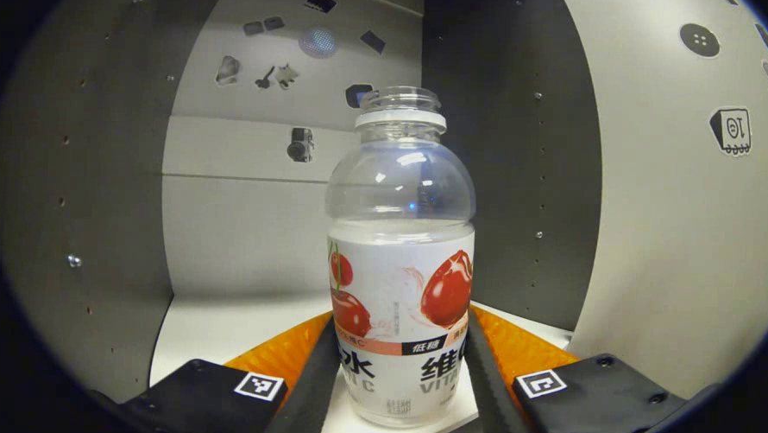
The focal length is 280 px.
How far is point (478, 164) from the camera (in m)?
0.326
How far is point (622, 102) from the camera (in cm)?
16.6
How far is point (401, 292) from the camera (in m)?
0.092
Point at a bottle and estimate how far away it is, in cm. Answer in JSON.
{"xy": [401, 251], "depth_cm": 9.1}
